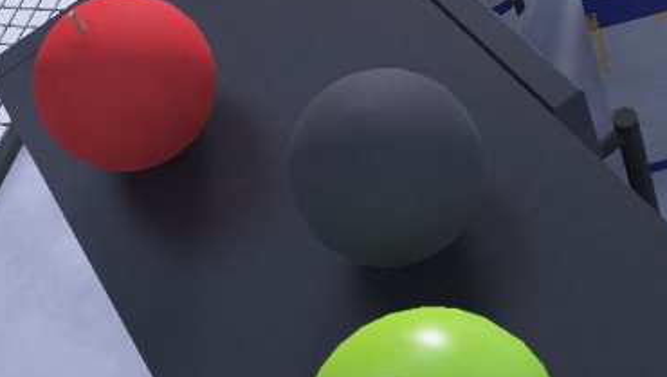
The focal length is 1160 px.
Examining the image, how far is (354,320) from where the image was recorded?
1.328 ft

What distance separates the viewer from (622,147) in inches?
20.35

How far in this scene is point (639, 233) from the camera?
15.15 inches

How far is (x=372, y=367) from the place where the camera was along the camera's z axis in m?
0.315

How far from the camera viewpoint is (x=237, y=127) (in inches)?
18.49

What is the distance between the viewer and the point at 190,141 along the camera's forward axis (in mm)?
455
